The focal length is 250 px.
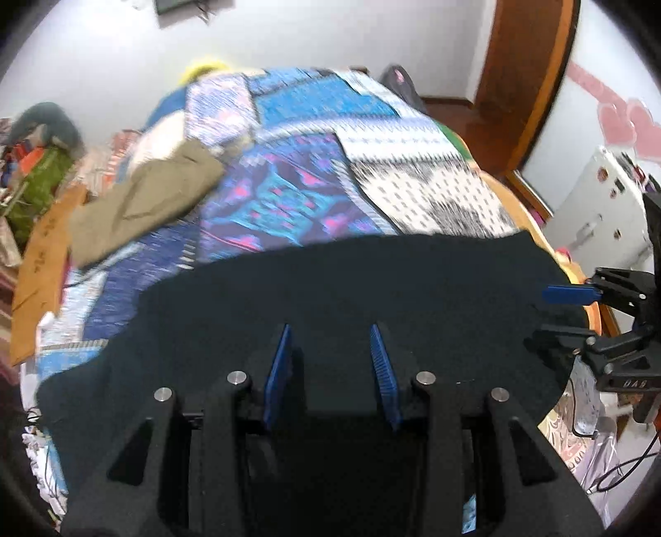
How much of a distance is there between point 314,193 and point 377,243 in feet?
0.448

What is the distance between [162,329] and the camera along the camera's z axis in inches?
6.15

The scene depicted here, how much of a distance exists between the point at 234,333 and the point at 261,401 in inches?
3.96

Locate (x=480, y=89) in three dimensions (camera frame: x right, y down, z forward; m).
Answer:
(1.298, -1.546, 1.501)

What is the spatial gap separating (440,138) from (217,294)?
454 millimetres

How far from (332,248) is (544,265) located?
0.283 m

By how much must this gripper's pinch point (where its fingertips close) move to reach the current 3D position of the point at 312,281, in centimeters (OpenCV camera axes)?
(-1.3, -2.5, 4.7)

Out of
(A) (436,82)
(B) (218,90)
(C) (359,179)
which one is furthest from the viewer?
(A) (436,82)

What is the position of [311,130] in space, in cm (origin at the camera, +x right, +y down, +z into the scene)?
(-3.0, -21.0, 34.8)

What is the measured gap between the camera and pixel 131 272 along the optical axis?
262 mm

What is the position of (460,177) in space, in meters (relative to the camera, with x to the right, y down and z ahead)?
(0.212, -0.148, 0.358)

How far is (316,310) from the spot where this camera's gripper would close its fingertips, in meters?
0.036

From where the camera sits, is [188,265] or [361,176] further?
[361,176]

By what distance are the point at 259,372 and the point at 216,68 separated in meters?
1.586

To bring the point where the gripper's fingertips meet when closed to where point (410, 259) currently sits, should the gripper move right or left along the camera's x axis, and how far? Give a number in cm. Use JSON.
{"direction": "right", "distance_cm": 6.2}

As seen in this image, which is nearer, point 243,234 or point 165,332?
point 165,332

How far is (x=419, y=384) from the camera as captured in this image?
0.231ft

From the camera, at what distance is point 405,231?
25.3cm

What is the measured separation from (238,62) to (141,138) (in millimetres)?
977

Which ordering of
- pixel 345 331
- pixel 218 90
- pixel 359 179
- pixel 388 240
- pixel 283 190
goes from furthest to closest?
pixel 218 90
pixel 359 179
pixel 283 190
pixel 388 240
pixel 345 331

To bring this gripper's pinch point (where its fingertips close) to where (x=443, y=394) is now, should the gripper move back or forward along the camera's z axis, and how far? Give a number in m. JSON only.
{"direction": "back", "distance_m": 0.065}

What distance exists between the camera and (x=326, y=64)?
4.003ft

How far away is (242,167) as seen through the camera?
30.5 centimetres

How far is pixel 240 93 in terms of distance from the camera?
20.03 inches

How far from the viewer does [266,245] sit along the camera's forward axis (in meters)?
0.236

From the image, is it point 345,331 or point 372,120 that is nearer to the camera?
point 345,331

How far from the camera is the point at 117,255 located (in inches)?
11.24
